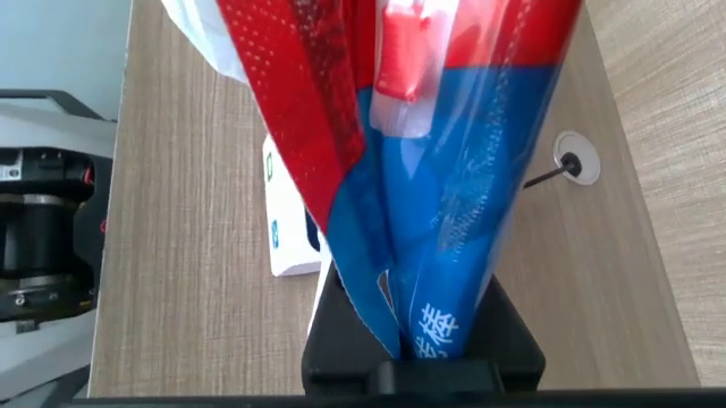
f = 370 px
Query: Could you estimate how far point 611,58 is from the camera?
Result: 41.9 cm, roughly.
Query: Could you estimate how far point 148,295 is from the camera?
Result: 21.6 cm, roughly.
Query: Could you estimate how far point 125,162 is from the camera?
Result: 23.3 cm, roughly.
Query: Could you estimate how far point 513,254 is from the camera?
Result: 31.3 cm, roughly.
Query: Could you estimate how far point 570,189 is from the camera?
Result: 35.6 cm, roughly.
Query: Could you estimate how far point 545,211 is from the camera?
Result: 33.9 cm, roughly.
